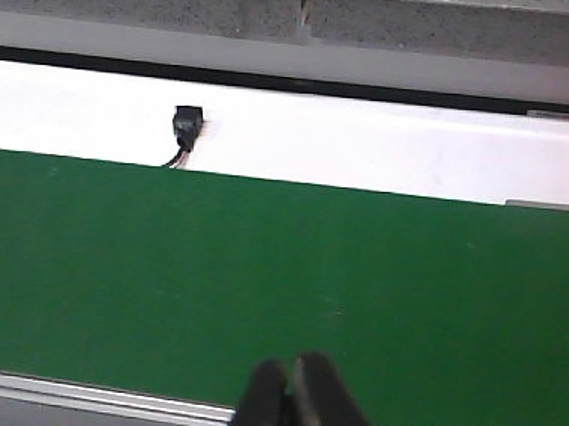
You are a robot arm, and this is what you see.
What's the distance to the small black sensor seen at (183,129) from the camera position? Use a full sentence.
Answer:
Seen from the camera, the small black sensor seen at (183,129) lies at a depth of 558 millimetres.
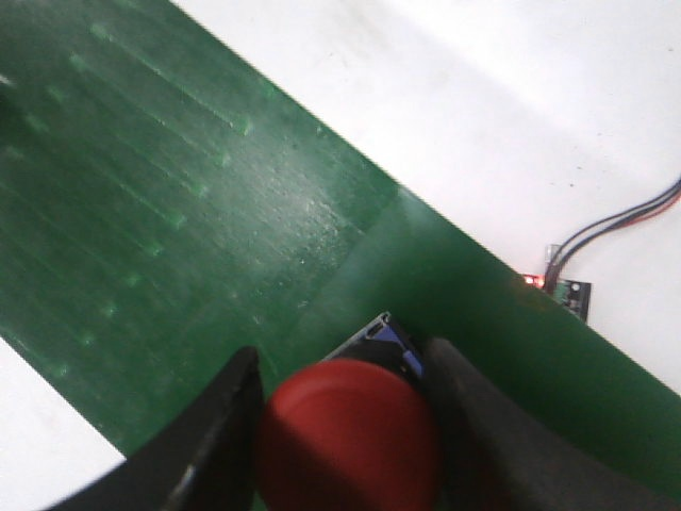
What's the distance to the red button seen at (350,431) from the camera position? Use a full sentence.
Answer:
Seen from the camera, the red button seen at (350,431) lies at a depth of 93 millimetres.
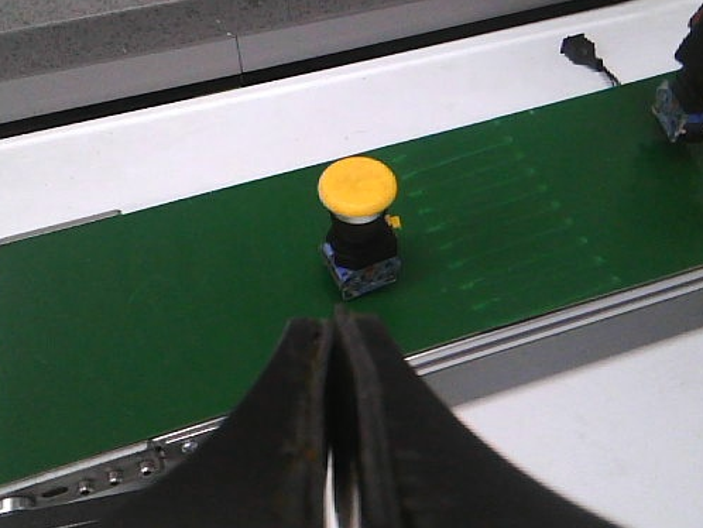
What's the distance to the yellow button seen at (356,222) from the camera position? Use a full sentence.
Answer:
Seen from the camera, the yellow button seen at (356,222) lies at a depth of 321 millimetres.
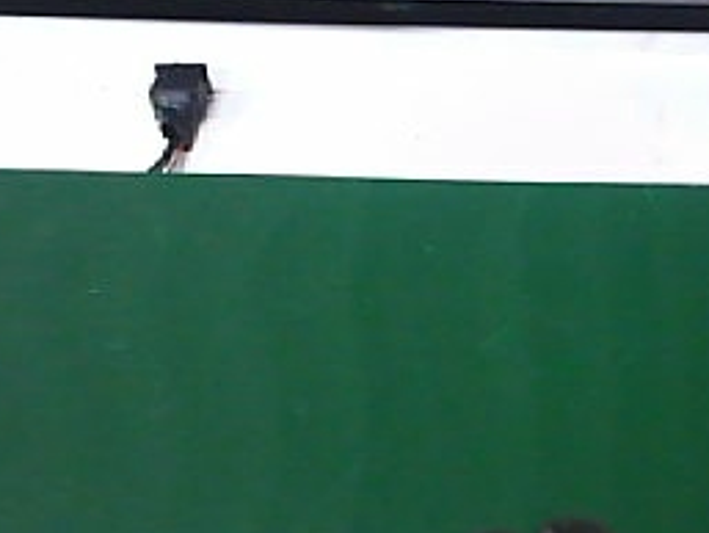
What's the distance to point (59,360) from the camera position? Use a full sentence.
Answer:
Seen from the camera, point (59,360) lies at a depth of 380 millimetres.
